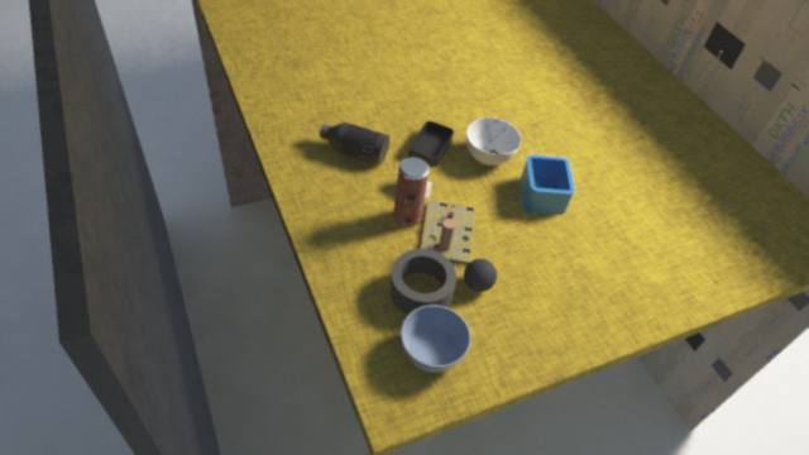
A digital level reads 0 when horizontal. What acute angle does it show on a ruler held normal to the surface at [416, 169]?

about 88 degrees

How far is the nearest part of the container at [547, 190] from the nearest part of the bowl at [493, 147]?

about 2.8 centimetres

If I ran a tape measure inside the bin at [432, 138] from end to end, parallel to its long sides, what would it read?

about 9.9 centimetres

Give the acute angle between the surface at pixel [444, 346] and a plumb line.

about 90 degrees

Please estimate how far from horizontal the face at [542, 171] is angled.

about 88 degrees

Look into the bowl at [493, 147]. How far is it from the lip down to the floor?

about 5.6 centimetres

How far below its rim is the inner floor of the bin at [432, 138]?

about 2.4 centimetres

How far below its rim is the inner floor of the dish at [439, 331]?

about 4.3 centimetres

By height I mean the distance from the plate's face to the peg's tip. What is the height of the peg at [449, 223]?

about 6.6 centimetres

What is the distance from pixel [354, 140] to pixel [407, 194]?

about 20.2 centimetres

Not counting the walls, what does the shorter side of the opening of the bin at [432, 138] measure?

about 6.1 centimetres

